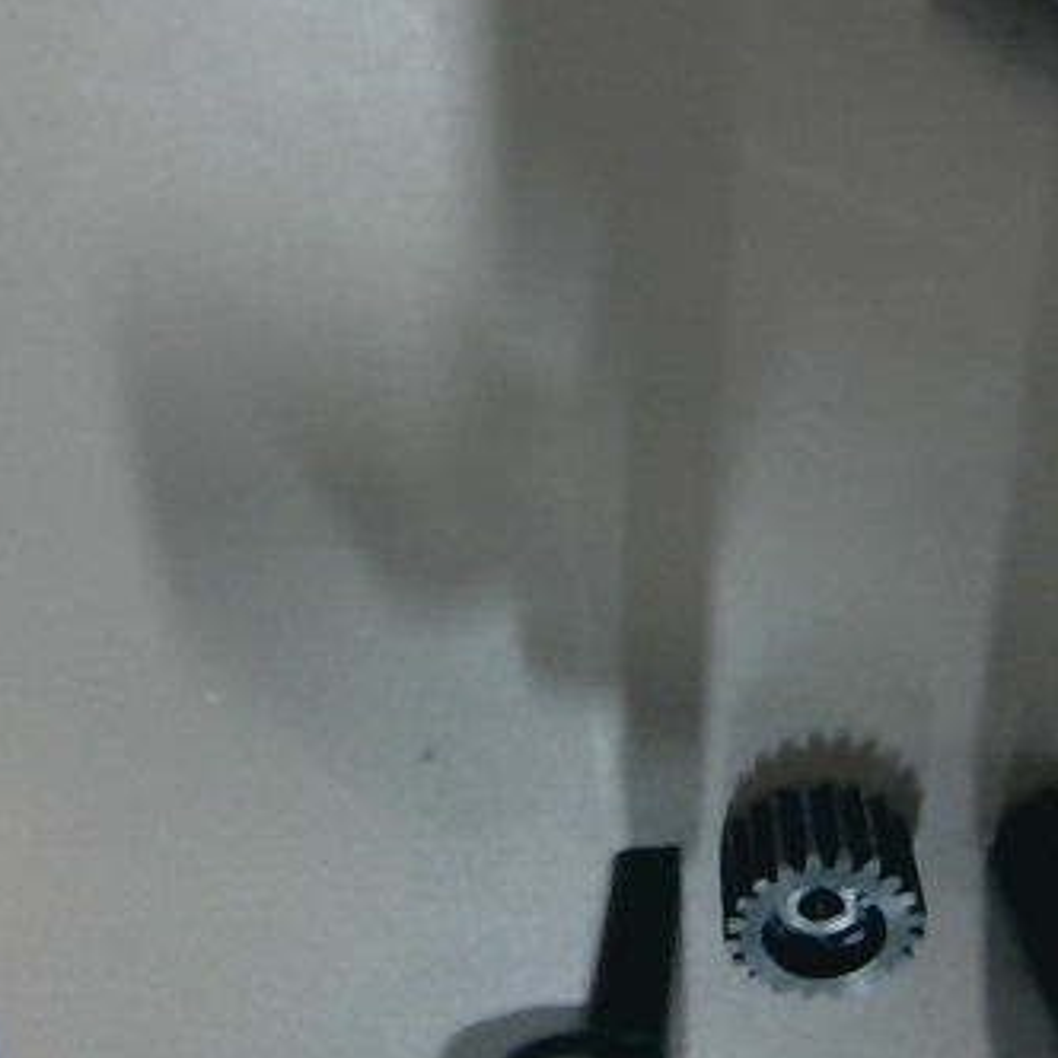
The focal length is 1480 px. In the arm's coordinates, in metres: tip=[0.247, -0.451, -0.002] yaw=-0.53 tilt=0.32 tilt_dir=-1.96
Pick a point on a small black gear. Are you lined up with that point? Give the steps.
Small black gear: at (823, 913)
Spot straight below the gripper: (833, 937)
Error right in the image ≈ -0.001 m
Error up in the image ≈ 0.004 m
Image right, in the arm's axes = (cos(yaw), sin(yaw)) = (cos(-0.53), sin(-0.53)) = (0.863, -0.506)
Image up, in the arm's axes = (-sin(yaw), cos(yaw)) = (0.506, 0.863)
Move = error right × image right + error up × image up = -0.001 × (0.863, -0.506) + 0.004 × (0.506, 0.863) = (0.001, 0.004) m
New position = tip + move = (0.247, -0.451) + (0.001, 0.004) = (0.248, -0.447) m
Distance to move = √(0.001² + 0.004²) = 0.004 m
Lined up (within 0.02 m)? 0.004 < 0.02, so yes
